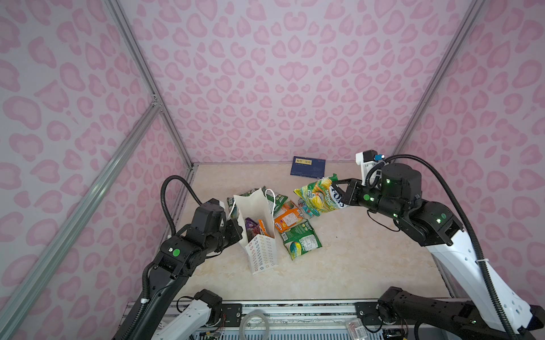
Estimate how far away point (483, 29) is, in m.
0.713
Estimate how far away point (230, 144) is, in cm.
116.1
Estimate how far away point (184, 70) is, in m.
0.871
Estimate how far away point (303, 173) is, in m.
1.178
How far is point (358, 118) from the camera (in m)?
1.057
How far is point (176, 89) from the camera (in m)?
0.928
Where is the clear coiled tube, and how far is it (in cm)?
(260, 313), 70.8 cm
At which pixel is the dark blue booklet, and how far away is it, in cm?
(309, 167), 120.6 cm
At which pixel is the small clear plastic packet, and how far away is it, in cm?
(355, 329), 69.9 cm
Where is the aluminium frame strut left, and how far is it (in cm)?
(153, 106), 90.2 cm
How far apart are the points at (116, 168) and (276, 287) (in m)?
0.692
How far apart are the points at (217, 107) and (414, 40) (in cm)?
84.8
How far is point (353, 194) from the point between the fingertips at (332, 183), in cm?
10.9
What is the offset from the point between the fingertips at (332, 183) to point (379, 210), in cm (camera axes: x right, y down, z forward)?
7.8, 6.2, -13.0
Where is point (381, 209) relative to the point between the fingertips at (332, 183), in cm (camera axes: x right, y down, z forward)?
8.0, 6.0, -13.4
